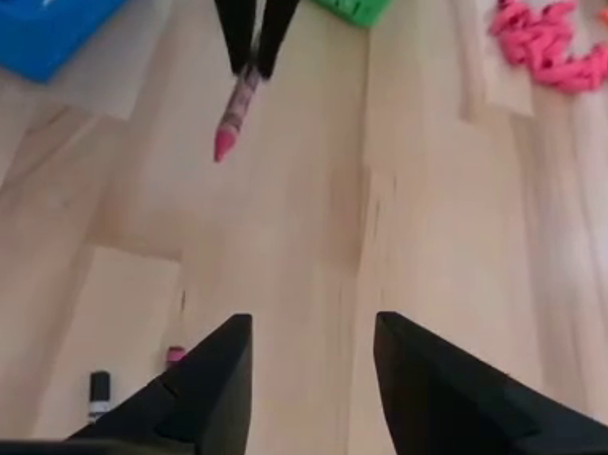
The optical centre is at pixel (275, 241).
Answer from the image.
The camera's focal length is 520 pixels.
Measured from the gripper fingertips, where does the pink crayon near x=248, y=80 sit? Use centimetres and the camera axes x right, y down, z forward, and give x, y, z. [-2.0, -8.5, 10.4]
